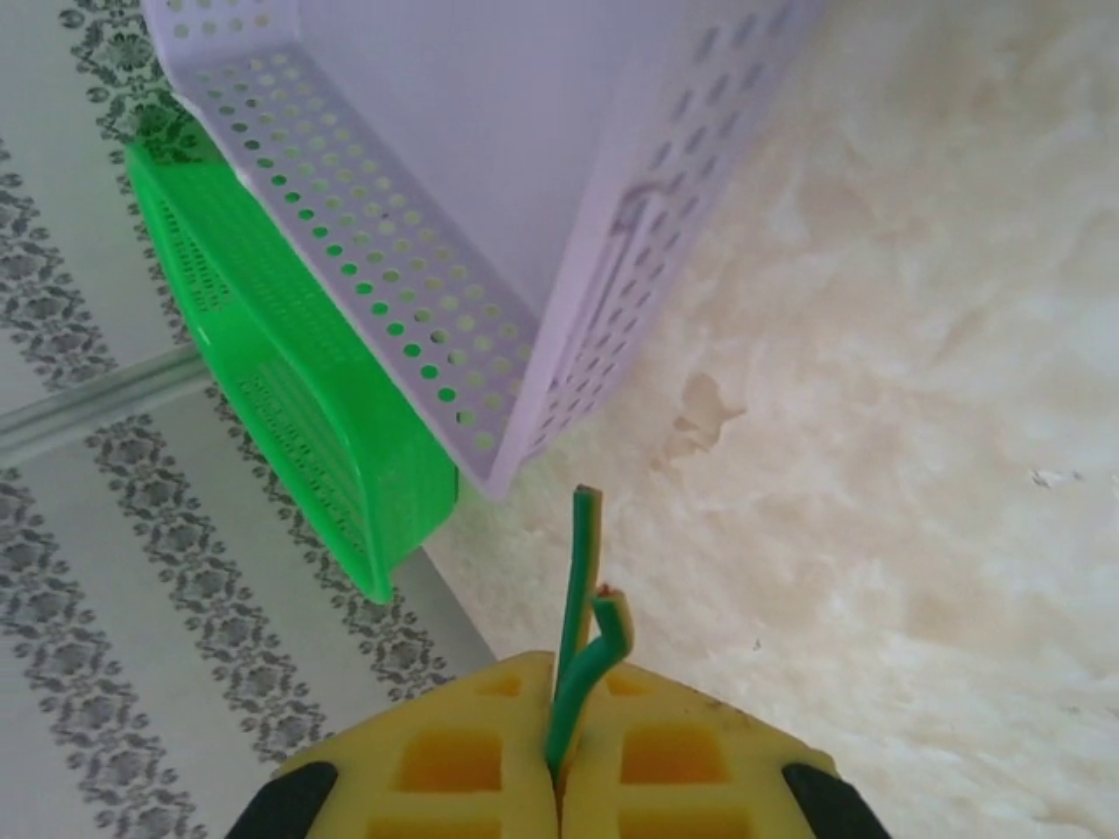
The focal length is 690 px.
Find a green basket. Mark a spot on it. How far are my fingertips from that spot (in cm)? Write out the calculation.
Where the fingertips would meet: pixel (564, 686), depth ~ 9.3 cm
Green basket: pixel (359, 462), depth ~ 40.3 cm
Forward = object depth - fingertip depth = 40.3 - 9.3 = 31.0 cm
Right of the fingertips ~ -11.8 cm
Down from the fingertips ~ -1.5 cm
Distance = sqrt(forward**2 + right**2 + down**2) = sqrt(31.0**2 + (-11.8)**2 + (-1.5)**2) = 33.2 cm
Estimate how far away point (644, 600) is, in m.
0.408
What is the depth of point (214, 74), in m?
0.391
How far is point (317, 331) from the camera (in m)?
0.435
